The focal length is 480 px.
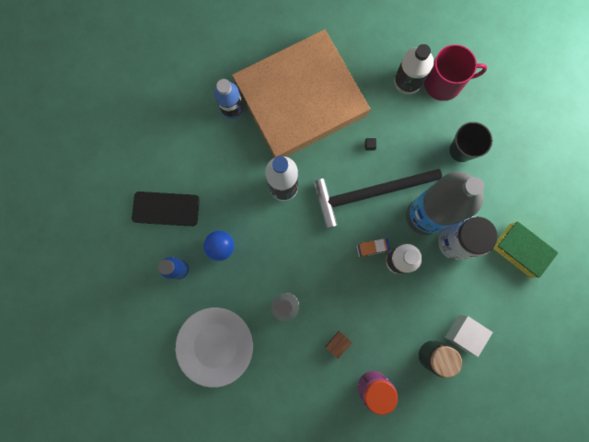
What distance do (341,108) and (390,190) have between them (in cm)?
21.5

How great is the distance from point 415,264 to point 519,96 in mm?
502

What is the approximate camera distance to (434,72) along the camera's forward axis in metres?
1.05

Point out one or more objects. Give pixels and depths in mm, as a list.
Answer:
- plate [213,347]: 1043 mm
- bottle [282,178]: 927 mm
- block [338,344]: 1022 mm

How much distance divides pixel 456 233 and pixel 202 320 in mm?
568

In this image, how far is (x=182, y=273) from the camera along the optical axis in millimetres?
1025

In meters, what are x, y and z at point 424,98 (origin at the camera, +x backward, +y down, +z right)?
(-1.125, -0.288, 0.307)

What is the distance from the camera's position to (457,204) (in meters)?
0.82

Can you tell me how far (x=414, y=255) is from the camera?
3.103 ft

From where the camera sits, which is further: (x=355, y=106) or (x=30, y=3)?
(x=30, y=3)

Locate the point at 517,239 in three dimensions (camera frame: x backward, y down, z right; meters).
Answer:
(-1.035, 0.041, 0.484)

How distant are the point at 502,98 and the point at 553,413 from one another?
713 mm

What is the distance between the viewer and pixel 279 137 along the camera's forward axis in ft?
3.51

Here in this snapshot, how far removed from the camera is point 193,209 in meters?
1.08

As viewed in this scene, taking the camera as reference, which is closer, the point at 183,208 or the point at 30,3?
the point at 183,208

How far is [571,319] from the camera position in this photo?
3.436 ft

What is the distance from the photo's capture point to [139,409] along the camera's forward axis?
103.0cm
